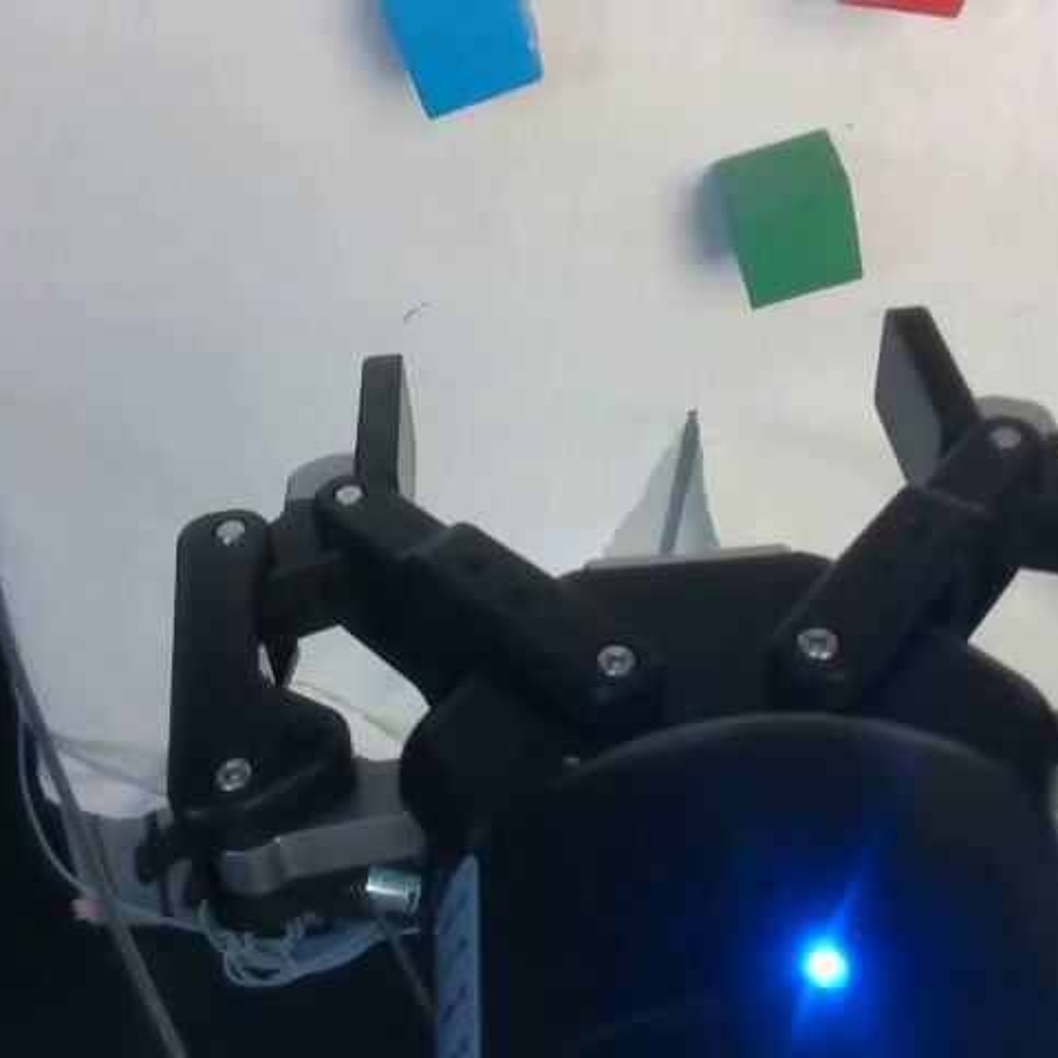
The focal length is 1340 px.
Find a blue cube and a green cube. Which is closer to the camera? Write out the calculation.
Blue cube: pixel (466, 49), depth ≈ 51.5 cm
Green cube: pixel (785, 192), depth ≈ 57.4 cm
Depths: 51.5 < 57.4
Closer to the camera: blue cube
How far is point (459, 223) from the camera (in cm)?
62.3
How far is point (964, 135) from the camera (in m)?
0.599
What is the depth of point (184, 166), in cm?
60.4
